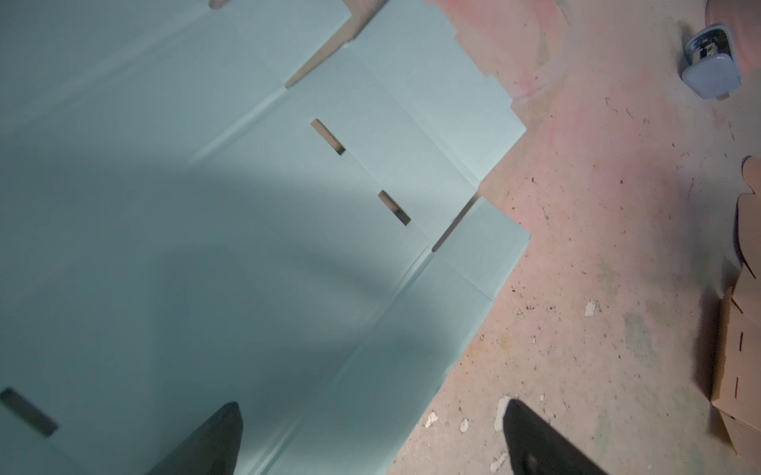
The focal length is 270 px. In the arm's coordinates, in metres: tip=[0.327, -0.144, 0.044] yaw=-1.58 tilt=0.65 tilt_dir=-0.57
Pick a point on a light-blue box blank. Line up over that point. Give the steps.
Light-blue box blank: pixel (247, 206)
Spot straight below the gripper: (337, 377)
Gap right in the picture ≈ -0.043 m
Gap up in the picture ≈ 0.075 m
Picture right, in the arm's axes = (cos(yaw), sin(yaw)) = (cos(-1.58), sin(-1.58)) = (-0.009, -1.000)
Picture up, in the arm's axes = (-sin(yaw), cos(yaw)) = (1.000, -0.009)
Move = gap right * picture right + gap up * picture up = -0.043 * (-0.009, -1.000) + 0.075 * (1.000, -0.009) = (0.075, 0.042) m
Goal = tip + move = (0.327, -0.144) + (0.075, 0.042) = (0.402, -0.102) m
Length of the move = sqrt(0.075^2 + 0.042^2) = 0.086 m
Lined up before the move (within 0.02 m)? 0.086 >= 0.02, so no
